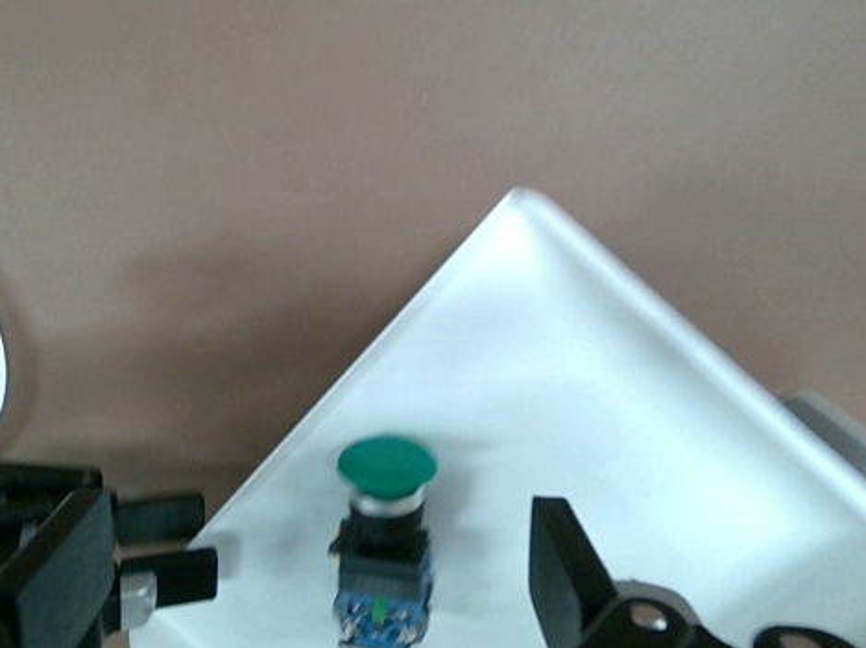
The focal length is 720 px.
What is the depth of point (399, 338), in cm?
29.8
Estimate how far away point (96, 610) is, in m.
0.143
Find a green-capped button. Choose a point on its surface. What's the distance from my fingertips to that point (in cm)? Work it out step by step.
Where the fingertips would meet: pixel (326, 514), depth ≈ 16.4 cm
Green-capped button: pixel (388, 468), depth ≈ 28.6 cm
Ahead = object depth - fingertip depth = 28.6 - 16.4 = 12.2 cm
Right of the fingertips ≈ 1.7 cm
Down from the fingertips ≈ 2.6 cm
Total distance = sqrt(ahead^2 + right^2 + down^2) = sqrt(12.2^2 + 1.7^2 + 2.6^2) = 12.6 cm
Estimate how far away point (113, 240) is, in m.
0.391
